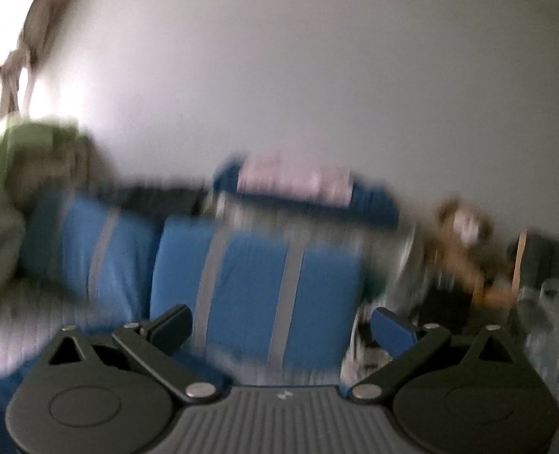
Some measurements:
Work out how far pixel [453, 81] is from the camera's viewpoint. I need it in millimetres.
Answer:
777 millimetres, roughly.
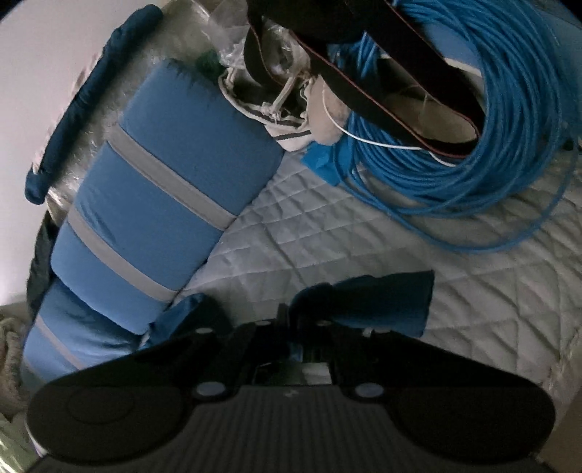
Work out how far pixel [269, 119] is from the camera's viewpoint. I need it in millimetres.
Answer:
416 millimetres, roughly.
